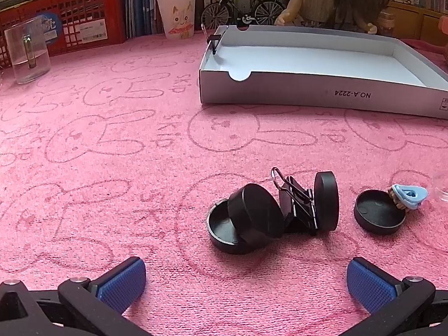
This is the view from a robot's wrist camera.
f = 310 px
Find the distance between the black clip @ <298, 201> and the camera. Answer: 17.3 centimeters
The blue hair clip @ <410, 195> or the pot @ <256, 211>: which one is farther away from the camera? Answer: The blue hair clip
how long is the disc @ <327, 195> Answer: 3.3 centimeters
